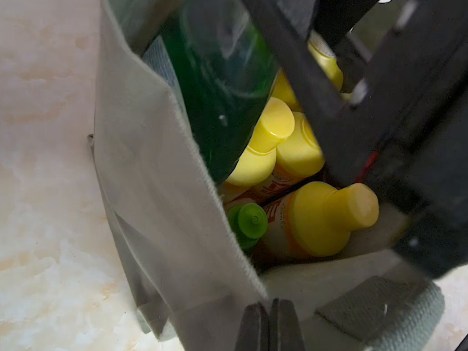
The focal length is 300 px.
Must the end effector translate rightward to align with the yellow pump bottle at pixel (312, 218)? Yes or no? Yes
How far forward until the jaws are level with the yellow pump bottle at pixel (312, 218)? About 0.117 meters.
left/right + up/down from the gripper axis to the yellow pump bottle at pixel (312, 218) Right by 0.036 meters, then down by 0.054 meters.
